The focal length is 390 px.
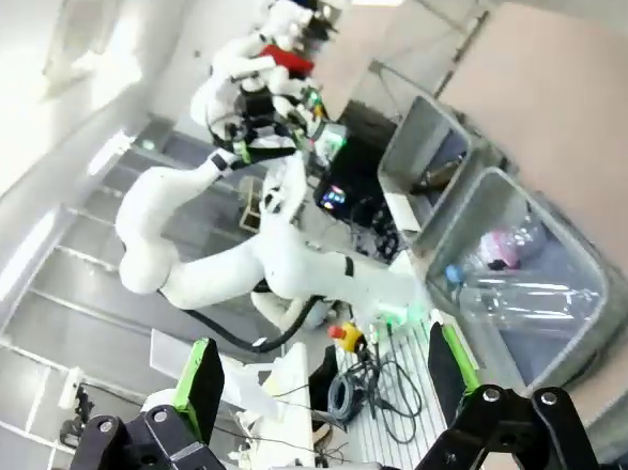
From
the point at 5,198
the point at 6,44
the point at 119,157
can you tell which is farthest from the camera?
the point at 119,157

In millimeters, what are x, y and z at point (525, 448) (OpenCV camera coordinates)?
(59, 59, 86)

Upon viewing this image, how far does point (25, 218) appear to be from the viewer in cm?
237.2

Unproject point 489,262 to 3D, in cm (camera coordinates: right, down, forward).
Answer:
(26.0, 3.9, 54.2)

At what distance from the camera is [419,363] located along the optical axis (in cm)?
84.8

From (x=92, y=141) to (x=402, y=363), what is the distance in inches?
139.47

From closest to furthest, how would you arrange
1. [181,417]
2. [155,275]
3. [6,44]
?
[181,417], [155,275], [6,44]

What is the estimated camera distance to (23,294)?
2.432m

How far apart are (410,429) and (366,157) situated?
1.387m

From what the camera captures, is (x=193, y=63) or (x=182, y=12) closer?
(x=182, y=12)

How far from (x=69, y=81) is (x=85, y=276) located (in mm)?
1567

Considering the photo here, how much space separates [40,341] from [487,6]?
11.926ft

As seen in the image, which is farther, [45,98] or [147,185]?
[45,98]

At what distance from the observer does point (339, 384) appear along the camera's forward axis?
103.9 centimetres

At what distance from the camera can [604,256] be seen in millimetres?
402

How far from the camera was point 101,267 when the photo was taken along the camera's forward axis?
301.2 cm

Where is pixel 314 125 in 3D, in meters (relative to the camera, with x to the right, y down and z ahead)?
(0.001, -0.563, 1.961)

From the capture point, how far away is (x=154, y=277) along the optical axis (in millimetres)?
798

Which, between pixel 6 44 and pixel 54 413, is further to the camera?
pixel 54 413

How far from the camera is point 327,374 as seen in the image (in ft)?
4.575

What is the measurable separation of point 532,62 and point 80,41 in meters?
2.793

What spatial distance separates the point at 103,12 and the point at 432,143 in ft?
9.025

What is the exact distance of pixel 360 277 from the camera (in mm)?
949
